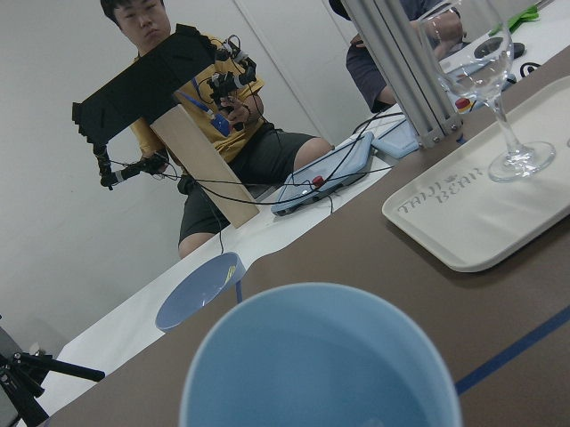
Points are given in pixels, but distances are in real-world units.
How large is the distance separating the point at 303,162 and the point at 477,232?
37.78 inches

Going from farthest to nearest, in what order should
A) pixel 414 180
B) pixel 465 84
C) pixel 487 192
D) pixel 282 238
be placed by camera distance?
pixel 282 238 > pixel 414 180 > pixel 487 192 > pixel 465 84

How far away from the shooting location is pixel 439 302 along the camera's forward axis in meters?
0.37

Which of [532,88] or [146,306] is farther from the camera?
[146,306]

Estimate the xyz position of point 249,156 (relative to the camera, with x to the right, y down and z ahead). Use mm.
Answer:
(-134, -225, 1554)

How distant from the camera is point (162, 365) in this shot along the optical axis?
598 millimetres

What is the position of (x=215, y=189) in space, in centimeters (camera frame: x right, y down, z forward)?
(-20.6, -7.6, 121.2)

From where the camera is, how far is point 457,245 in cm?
41.2

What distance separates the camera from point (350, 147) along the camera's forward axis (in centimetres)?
113.0

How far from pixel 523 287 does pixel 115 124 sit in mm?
1073

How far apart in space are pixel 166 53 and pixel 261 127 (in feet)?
1.99

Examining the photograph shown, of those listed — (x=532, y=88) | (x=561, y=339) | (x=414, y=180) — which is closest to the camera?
(x=561, y=339)

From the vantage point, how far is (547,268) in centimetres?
33.2

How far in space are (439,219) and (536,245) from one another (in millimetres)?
119

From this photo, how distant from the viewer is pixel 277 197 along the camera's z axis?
115.3 centimetres

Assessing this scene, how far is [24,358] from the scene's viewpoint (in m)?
0.86

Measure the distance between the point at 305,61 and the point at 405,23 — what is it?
1.90m

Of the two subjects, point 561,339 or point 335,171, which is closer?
point 561,339

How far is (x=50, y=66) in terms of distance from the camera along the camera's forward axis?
210.8 cm

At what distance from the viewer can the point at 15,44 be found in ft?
6.76

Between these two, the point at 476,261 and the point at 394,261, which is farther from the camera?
the point at 394,261

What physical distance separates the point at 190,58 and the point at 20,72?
1509 millimetres

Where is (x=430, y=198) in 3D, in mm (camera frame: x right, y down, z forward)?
(179, -21, 512)
